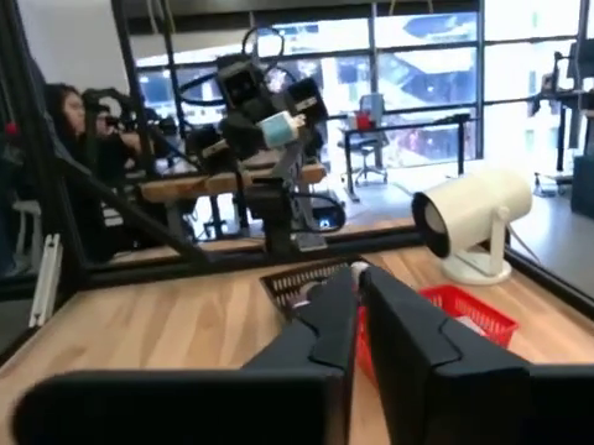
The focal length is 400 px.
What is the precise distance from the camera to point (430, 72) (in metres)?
4.124

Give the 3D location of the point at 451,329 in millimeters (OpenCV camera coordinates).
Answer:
(27, 18, 68)

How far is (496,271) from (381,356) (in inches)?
21.90

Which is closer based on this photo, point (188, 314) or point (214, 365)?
point (214, 365)

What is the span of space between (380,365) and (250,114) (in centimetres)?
48.7

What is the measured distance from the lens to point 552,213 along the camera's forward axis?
10.284ft

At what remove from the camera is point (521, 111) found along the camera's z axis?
4.217 metres

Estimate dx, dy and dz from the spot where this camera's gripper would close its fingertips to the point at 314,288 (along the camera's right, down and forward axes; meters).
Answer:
(0.006, 0.073, 0.445)

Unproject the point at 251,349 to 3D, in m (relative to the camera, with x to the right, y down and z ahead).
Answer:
(-0.054, 0.154, 0.496)

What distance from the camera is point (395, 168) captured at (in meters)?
4.311

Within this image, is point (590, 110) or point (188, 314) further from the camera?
point (590, 110)

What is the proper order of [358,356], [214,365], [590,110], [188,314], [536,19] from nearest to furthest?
[358,356] → [214,365] → [188,314] → [590,110] → [536,19]

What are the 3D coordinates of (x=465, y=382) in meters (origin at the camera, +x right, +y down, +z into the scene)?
(0.021, 0.020, 0.048)

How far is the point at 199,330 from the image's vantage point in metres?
0.554

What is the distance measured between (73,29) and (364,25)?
8.412ft

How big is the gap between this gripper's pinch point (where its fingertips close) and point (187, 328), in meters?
0.503

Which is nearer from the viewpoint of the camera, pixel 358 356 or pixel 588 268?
pixel 358 356

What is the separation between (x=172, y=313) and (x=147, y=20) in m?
3.643

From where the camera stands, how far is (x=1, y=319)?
65.9cm

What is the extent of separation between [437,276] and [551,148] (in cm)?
410.2

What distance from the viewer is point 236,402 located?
36 mm

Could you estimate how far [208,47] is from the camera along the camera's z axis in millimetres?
3814

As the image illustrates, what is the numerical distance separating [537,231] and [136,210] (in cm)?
292.1

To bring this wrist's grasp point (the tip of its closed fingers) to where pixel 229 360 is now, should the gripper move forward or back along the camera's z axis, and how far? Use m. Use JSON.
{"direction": "forward", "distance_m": 0.374}

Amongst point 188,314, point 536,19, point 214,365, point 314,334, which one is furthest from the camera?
point 536,19

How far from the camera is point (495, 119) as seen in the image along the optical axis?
424.8 cm

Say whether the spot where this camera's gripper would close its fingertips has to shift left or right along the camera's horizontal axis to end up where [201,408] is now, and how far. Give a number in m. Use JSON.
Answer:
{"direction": "left", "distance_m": 0.028}
